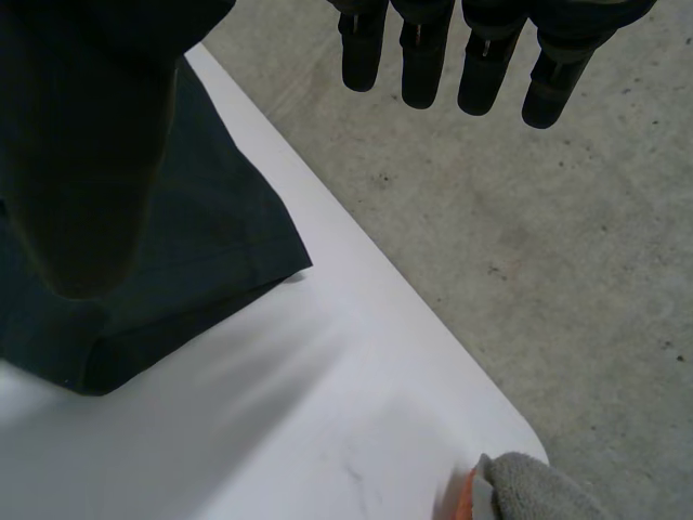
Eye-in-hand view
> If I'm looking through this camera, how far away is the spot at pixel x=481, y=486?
28.0 cm
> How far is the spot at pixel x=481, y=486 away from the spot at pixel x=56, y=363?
26.0 cm
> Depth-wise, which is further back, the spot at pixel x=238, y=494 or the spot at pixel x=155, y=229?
the spot at pixel x=155, y=229
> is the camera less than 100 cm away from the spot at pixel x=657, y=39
yes
